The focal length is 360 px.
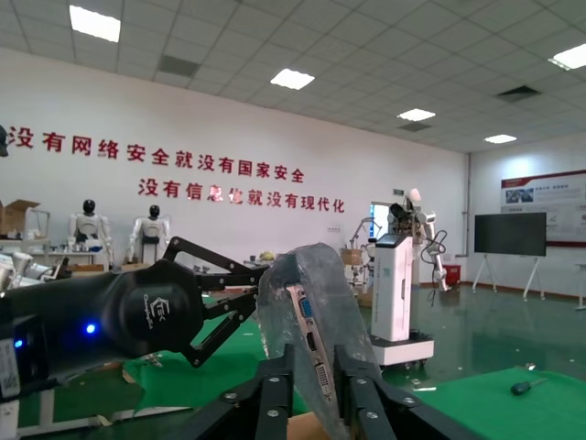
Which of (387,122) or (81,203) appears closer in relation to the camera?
(81,203)

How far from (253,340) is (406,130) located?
6.923 metres

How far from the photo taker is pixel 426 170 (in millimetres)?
7866

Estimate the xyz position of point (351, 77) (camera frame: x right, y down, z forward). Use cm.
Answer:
(83.1, -214.2, 528.9)

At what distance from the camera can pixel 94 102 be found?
5.319 metres

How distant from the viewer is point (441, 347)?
12.606 ft

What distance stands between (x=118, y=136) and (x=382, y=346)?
4.864 m

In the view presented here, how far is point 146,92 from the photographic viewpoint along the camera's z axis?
18.424 feet

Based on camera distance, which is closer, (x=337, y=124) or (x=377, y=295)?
(x=377, y=295)

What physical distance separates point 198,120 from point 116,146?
1.336 metres

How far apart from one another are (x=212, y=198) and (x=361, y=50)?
3.266 m

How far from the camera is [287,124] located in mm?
6648

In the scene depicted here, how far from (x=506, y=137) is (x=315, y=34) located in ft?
16.623

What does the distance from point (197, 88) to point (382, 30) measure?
309.3cm

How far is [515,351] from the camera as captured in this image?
3.797 meters

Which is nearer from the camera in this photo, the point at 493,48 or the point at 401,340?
the point at 401,340

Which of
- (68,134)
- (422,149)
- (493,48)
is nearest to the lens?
(493,48)

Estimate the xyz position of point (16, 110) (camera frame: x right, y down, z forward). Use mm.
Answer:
(-3877, -1556, 4929)

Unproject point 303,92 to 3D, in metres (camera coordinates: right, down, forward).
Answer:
(0.140, -2.118, 5.828)

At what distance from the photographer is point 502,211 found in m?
7.571

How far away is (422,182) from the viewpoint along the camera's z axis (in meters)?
7.785

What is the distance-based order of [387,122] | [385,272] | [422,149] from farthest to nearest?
[422,149] → [387,122] → [385,272]

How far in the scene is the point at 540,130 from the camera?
6681 mm
